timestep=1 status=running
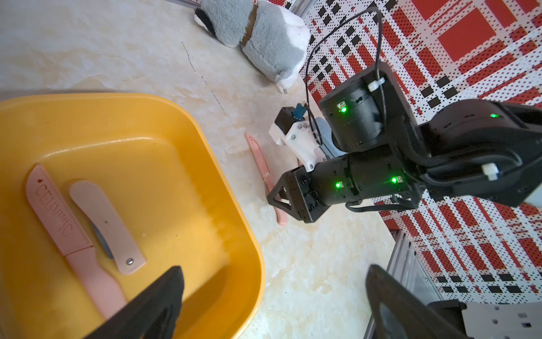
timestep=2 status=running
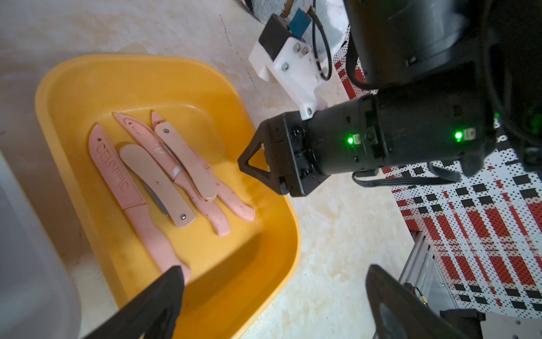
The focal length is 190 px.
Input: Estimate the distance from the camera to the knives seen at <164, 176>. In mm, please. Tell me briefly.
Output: About 209 millimeters.
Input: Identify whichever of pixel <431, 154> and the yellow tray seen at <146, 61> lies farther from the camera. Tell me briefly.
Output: My answer is the yellow tray seen at <146, 61>.
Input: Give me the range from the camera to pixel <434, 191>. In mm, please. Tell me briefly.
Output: The depth is 530 millimeters.
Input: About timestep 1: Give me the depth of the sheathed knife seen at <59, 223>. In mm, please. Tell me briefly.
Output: About 171 millimeters.
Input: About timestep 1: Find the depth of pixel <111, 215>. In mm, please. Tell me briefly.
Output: Approximately 193 millimeters.
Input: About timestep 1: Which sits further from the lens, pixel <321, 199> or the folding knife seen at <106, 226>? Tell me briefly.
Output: Pixel <321, 199>.
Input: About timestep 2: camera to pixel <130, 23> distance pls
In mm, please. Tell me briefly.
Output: Estimated at 243 millimeters.
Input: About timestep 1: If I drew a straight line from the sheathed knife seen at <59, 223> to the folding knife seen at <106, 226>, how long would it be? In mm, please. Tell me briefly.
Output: About 33 millimeters.
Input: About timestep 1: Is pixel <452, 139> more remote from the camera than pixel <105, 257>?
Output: No
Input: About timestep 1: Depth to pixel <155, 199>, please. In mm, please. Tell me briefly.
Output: 225 millimeters.
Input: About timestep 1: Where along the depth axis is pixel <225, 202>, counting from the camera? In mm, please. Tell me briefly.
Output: Around 223 millimeters.
